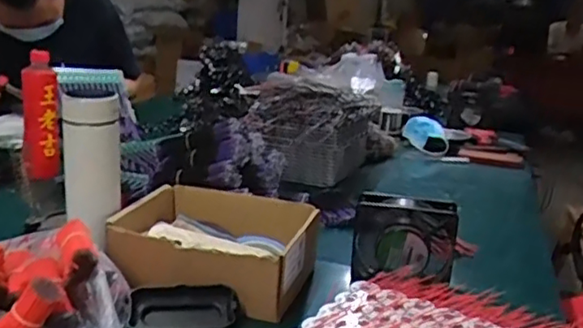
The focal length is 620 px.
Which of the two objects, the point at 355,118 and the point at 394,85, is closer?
the point at 355,118

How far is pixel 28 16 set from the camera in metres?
1.36

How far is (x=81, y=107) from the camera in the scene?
0.70 metres

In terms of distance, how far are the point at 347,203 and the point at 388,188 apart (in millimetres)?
275

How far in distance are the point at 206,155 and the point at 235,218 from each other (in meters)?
0.14

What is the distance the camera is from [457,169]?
1395 millimetres

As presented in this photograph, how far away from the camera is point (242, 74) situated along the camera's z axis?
1.97 metres

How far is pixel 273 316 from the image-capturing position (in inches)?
27.09

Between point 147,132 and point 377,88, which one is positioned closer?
point 147,132

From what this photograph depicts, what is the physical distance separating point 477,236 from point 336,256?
561 mm

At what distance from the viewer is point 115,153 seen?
2.372 ft

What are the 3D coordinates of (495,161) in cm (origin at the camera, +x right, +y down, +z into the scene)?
(48.5, -0.5, 148.4)

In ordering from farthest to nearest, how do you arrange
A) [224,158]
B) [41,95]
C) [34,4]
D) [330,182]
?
1. [34,4]
2. [330,182]
3. [41,95]
4. [224,158]

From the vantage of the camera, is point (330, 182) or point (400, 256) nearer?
point (400, 256)

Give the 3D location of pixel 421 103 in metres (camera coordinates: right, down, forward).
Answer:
(0.433, -0.202, 2.089)

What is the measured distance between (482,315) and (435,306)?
4.6 centimetres

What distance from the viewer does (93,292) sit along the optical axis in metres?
0.64

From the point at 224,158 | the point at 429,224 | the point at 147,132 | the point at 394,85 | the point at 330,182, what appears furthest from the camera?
the point at 394,85

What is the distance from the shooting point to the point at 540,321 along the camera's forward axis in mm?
604

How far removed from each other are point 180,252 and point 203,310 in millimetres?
68

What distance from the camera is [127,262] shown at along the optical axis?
73.0 centimetres

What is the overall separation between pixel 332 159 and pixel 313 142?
0.190 feet

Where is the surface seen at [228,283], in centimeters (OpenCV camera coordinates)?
(-6.9, 13.1, 68.4)
